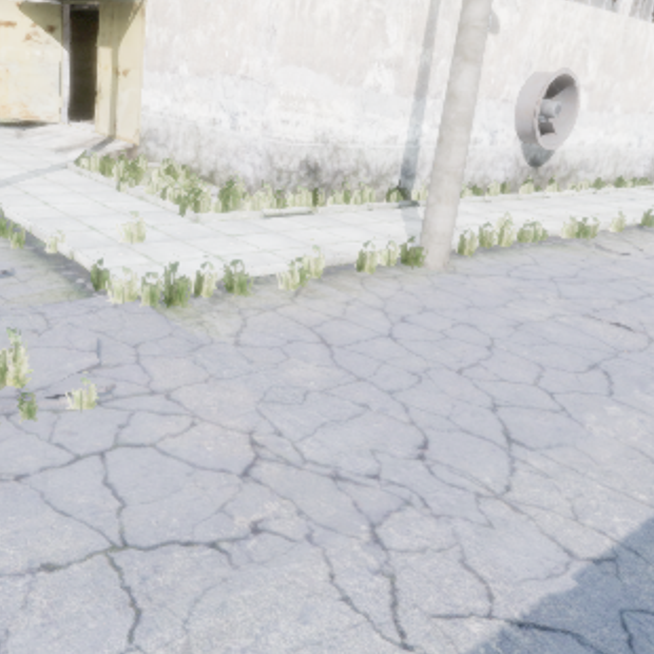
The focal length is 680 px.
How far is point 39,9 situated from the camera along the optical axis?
2030 centimetres

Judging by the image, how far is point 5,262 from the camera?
8.12 metres

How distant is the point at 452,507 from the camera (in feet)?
16.0

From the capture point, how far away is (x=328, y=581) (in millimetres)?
3999

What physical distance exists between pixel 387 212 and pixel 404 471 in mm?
10559

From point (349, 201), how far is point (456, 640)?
12276 mm

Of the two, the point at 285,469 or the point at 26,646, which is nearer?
the point at 26,646

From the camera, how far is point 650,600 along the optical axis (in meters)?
4.35

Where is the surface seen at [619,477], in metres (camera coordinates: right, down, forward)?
(2.17, 1.11, 5.62)

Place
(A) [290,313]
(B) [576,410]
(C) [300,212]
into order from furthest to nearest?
1. (C) [300,212]
2. (A) [290,313]
3. (B) [576,410]

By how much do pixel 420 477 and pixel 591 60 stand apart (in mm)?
19480

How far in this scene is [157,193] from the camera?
1402cm

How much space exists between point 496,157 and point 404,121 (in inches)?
166

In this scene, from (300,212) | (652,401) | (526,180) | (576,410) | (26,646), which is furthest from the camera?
(526,180)

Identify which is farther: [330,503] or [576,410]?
[576,410]

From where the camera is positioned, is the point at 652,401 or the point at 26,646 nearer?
the point at 26,646

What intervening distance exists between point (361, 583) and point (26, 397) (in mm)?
3047

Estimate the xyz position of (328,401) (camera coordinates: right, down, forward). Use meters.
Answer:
(-0.03, 0.63, 6.06)

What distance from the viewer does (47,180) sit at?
14.0 meters

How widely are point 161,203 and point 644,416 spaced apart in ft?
29.9

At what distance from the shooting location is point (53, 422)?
5032mm

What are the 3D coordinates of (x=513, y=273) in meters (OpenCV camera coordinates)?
(2.91, -0.92, 11.25)

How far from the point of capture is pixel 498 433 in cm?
599
